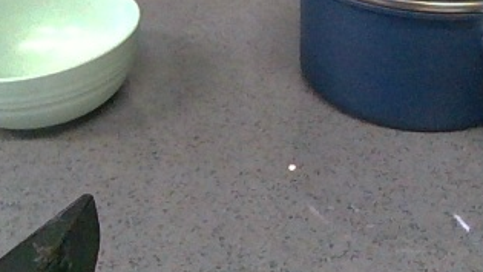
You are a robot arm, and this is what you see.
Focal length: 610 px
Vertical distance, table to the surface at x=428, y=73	1.9 inches
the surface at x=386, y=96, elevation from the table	1.0 inches
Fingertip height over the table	6.2 inches
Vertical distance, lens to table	8.9 inches
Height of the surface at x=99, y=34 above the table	1.0 inches
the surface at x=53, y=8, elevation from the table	1.7 inches
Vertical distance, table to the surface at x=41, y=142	0.0 inches
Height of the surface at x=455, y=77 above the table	1.8 inches
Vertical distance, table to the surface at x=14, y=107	1.4 inches
